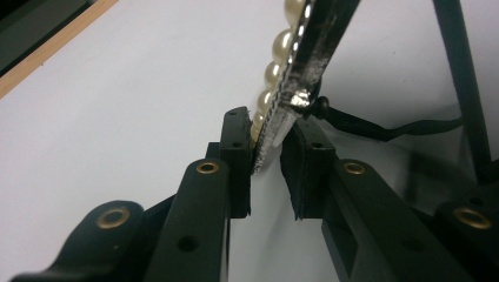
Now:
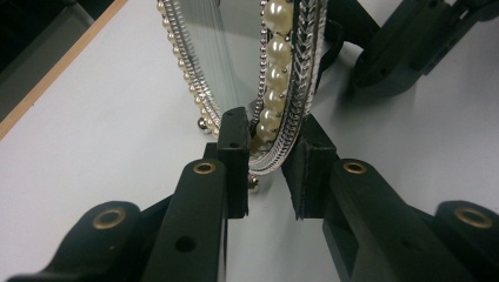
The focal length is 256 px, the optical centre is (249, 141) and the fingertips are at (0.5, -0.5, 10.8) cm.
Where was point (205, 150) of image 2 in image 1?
[287, 133]
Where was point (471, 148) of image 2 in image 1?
out of view
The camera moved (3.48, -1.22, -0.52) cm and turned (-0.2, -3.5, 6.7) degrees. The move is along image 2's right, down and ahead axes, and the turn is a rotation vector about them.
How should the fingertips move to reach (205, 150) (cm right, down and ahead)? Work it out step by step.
Match in image 1: (287, 133)
Lens distortion: small
Without the rotation = (287, 133) rotated by (0.2, 3.5, -6.7) degrees = (302, 127)
Parallax in x = 302 - 205 = 97 px
Pixels from centre = 302 - 249 = 53 px
Depth = (focal length · move right - pixels from centre · move ahead) / parallax = (256 · 3.48 - 53 · (-0.52)) / 97 = (890.88 - (-27.56)) / 97 = 918.44 / 97 = 9.5 cm
Right of the camera = (x - centre x) · depth / focal length = (205 - 249) · 9.5 / 256 = -1.6 cm
Down from the camera = (y - centre y) · depth / focal length = (150 - 141) · 9.5 / 256 = 0.3 cm
From the fingertips = (right, down, depth) - fingertips = (-1.6, 0.3, 9.5) - (0.5, -0.5, 10.8) = (-2.1, 0.8, -1.3) cm
Between the fingers? maybe
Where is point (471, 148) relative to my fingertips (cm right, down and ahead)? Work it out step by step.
Match in image 1: out of view, so can't triangulate
Depth by eye ≈ 11.5 cm
Right of the camera = (x - centre x) · depth / focal length = (471 - 249) · 11.5 / 256 = 10.0 cm
Down from the camera = (y - centre y) · depth / focal length = (148 - 141) · 11.5 / 256 = 0.3 cm
From the fingertips = (right, down, depth) - fingertips = (10.0, 0.3, 11.5) - (0.5, -0.5, 10.8) = (9.5, 0.8, 0.7) cm
Between the fingers? no
